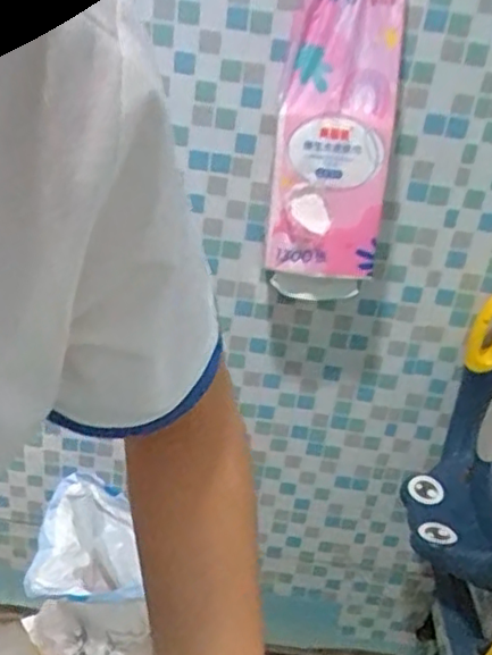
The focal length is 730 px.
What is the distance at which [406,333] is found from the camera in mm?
1127

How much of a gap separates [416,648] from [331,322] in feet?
2.419

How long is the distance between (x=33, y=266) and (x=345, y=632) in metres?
1.339

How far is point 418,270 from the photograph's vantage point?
3.589 feet

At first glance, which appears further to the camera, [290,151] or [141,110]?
[290,151]

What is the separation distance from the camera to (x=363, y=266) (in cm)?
97.1

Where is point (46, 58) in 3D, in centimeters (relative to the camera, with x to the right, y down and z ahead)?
(-6.4, -8.6, 23.9)

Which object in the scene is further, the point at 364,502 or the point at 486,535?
the point at 364,502

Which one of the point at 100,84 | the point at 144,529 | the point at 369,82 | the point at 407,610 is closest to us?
the point at 100,84

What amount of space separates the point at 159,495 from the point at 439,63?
0.769 meters

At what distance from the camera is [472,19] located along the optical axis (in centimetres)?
95.4

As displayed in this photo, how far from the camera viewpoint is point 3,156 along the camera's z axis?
24.3 centimetres

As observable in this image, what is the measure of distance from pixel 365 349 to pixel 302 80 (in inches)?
16.78

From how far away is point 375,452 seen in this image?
4.018 ft

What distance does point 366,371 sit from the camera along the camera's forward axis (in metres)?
1.163

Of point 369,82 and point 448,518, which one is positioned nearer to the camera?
point 369,82

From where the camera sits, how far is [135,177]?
267 mm

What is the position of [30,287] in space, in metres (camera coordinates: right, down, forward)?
(-0.078, -0.014, 0.262)

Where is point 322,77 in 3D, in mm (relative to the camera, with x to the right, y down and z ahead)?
(93, -304, 910)

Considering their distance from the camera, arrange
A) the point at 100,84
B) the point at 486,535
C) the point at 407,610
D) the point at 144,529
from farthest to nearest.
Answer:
the point at 407,610 → the point at 486,535 → the point at 144,529 → the point at 100,84

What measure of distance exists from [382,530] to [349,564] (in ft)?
0.336

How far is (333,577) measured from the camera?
1.352 metres

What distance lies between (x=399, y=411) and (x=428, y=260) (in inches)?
10.16
